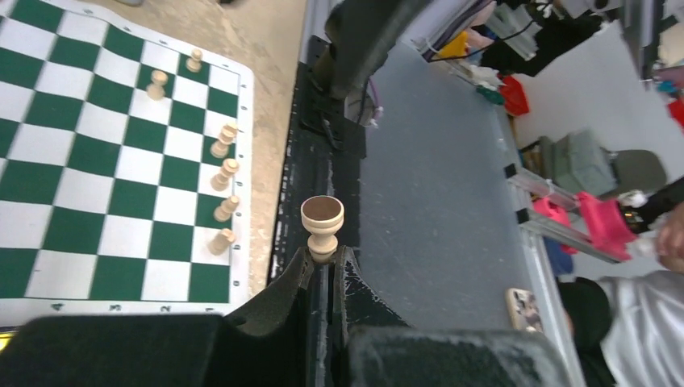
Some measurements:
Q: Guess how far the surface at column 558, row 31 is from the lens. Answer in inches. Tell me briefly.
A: Around 56.2in.
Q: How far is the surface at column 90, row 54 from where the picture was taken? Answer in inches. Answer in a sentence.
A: It's 13.9in away.
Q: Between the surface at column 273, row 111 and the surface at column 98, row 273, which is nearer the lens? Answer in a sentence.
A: The surface at column 98, row 273 sits closer.
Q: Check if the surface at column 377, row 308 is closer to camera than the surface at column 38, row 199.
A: yes
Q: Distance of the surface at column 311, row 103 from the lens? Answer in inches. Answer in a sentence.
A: It's about 19.8in away.
